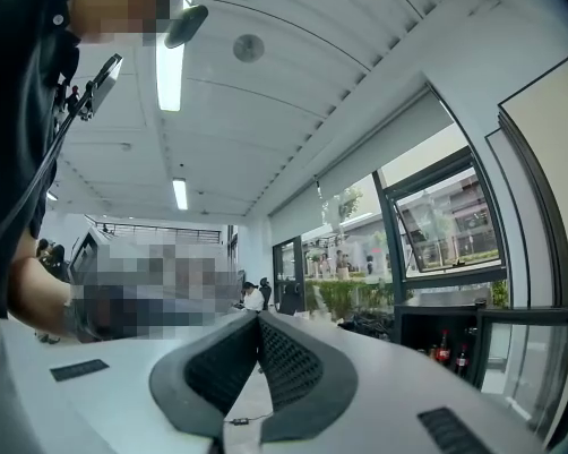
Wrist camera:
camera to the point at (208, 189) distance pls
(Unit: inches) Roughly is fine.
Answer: Seen from the camera, the point at (208, 189) lies at a depth of 119 inches.
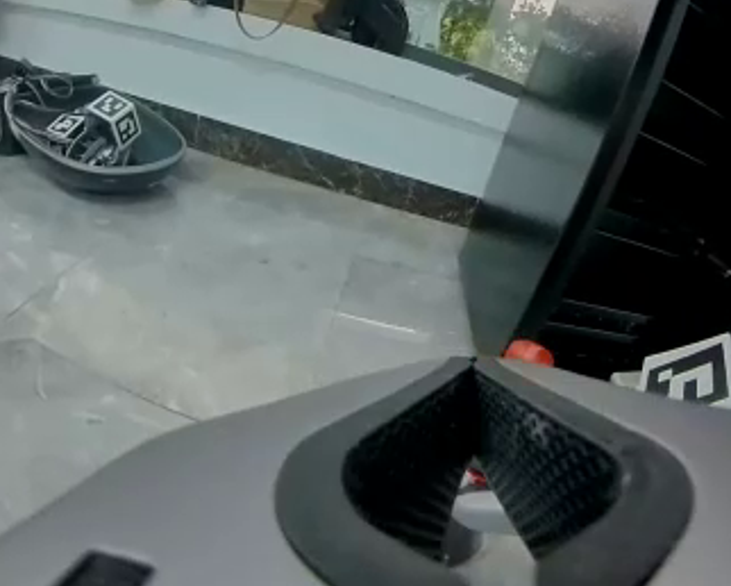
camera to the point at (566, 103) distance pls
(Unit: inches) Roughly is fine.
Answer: Seen from the camera, the point at (566, 103) lies at a depth of 12 inches.
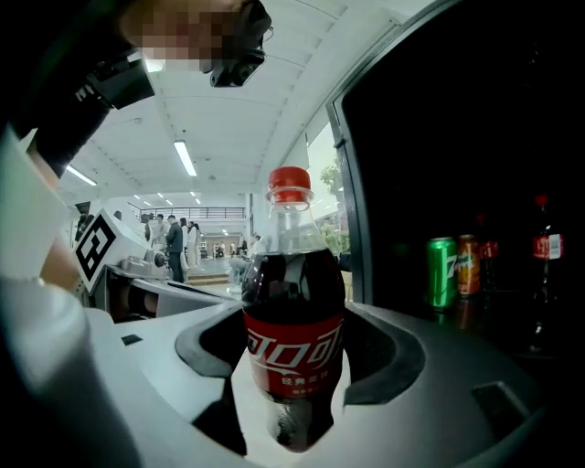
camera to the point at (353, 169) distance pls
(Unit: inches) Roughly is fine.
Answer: Seen from the camera, the point at (353, 169) lies at a depth of 6 inches.
